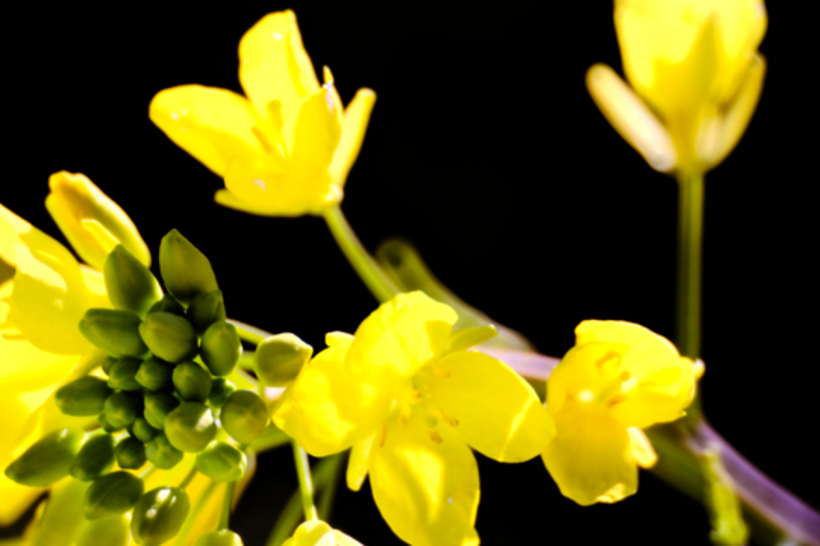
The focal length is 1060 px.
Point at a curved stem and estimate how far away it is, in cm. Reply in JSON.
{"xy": [778, 511], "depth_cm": 8.3}
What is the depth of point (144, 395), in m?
0.070
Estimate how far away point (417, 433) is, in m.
0.066
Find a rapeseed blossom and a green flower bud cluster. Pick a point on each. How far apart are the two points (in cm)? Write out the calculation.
Rapeseed blossom: at (416, 419), depth ≈ 6.6 cm
Green flower bud cluster: at (141, 414), depth ≈ 7.0 cm
Difference across the image ≈ 1.8 cm
Depth difference = 7.0 − 6.6 = 0.4 cm
Distance = √(difference across the image² + depth difference²) = √(1.8² + 0.4²) = 1.8 cm
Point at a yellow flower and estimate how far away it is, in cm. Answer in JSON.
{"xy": [25, 338], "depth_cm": 7.2}
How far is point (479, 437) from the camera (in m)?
0.064
